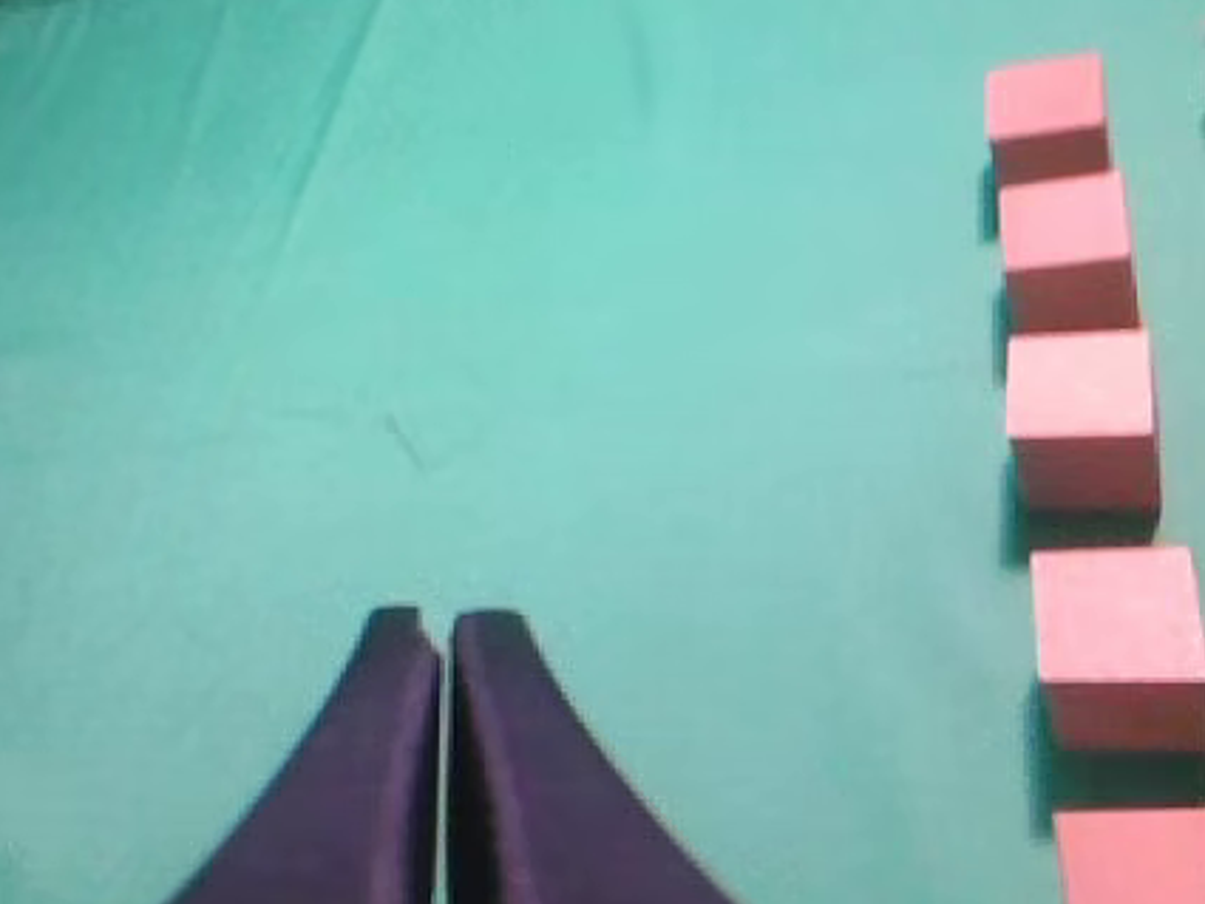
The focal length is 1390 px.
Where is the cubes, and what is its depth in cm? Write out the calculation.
Position in the image: (1078, 423)
Edges: (1083, 335), (1083, 511)
Span in the image = 511 - 335 = 176 px
True span ≈ 4.1 cm
Depth = focal length · true span / span in the image = 1390 · 4.1 / 176 = 32.4 cm
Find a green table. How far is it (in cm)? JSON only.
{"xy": [103, 517], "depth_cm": 46.9}
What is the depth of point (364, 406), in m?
0.455
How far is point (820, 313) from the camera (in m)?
0.399
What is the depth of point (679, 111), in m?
0.491
